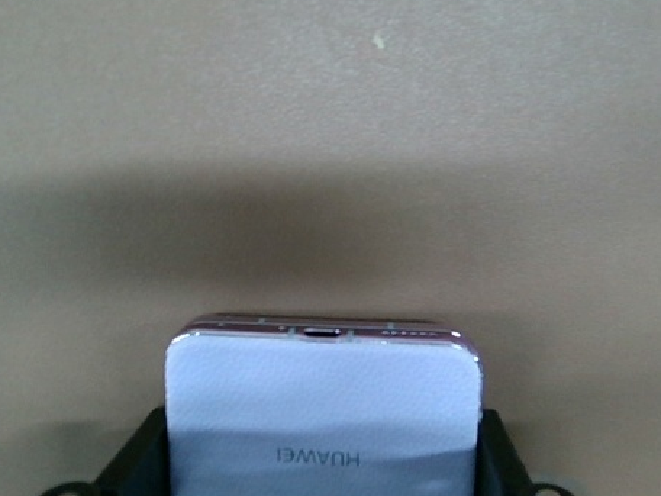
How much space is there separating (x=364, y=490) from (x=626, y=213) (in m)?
0.092

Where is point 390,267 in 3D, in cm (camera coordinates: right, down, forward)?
(1.5, 0.5, 13.8)

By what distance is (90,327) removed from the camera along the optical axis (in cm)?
14.2

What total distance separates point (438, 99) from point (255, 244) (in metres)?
0.056

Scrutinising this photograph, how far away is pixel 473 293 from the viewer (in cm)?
13.9

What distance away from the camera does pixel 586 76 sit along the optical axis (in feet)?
0.418

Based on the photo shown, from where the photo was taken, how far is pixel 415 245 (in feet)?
0.449

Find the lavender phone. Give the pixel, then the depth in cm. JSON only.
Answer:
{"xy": [323, 443], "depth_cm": 13.3}

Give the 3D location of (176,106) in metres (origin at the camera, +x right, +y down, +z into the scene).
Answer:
(-0.036, -0.033, 0.130)

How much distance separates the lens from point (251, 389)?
0.133 m

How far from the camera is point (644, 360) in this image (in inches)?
5.61

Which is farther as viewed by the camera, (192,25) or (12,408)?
(12,408)

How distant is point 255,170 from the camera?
0.133 metres

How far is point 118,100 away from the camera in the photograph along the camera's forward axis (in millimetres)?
130

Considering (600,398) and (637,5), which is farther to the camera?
(600,398)

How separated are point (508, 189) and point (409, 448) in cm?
6.5

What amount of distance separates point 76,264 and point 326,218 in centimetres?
6.1
